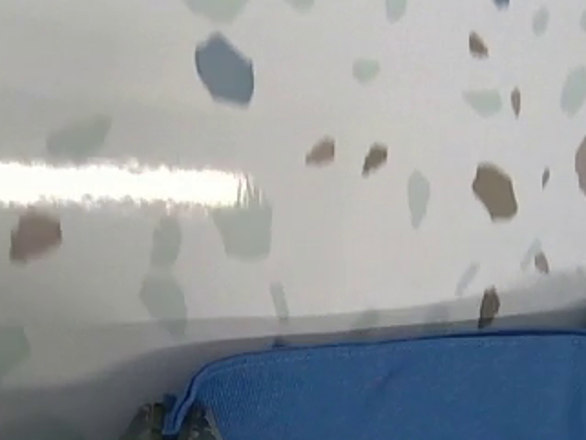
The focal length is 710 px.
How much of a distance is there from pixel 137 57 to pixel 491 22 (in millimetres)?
103

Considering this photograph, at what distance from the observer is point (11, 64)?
126 millimetres

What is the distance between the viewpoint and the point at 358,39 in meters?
0.173

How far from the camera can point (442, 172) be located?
19.4 cm

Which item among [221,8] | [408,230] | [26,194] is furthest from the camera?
[408,230]

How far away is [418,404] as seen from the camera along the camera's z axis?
0.187 m

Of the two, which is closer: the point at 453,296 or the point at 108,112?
the point at 108,112

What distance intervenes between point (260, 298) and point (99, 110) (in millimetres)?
56

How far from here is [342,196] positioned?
174mm

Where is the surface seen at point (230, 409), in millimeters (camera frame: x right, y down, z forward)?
(-14, 42, 155)

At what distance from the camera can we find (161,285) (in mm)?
147

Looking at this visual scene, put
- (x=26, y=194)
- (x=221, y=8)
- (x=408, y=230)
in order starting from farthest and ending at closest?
(x=408, y=230)
(x=221, y=8)
(x=26, y=194)

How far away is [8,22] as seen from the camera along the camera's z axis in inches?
4.95

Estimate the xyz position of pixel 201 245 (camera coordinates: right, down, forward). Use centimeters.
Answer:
(-2.0, 0.6, 15.3)

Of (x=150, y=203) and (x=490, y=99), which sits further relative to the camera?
(x=490, y=99)

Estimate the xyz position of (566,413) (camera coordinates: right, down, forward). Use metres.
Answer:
(0.083, 0.059, 0.220)

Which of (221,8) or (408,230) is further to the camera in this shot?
(408,230)

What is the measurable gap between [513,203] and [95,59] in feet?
0.421

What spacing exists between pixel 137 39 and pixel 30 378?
0.228ft

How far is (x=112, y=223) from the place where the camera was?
0.140 metres

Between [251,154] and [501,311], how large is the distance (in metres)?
0.098

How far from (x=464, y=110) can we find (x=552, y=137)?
3.8cm

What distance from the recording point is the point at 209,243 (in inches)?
6.04
